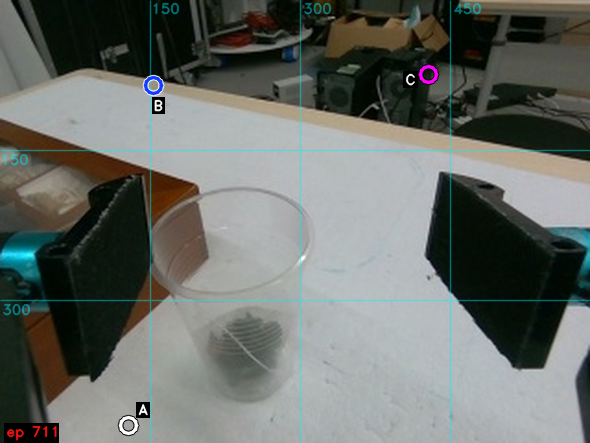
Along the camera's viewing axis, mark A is 195mm out.
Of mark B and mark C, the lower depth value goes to mark B.
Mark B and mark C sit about 1465mm from each other.
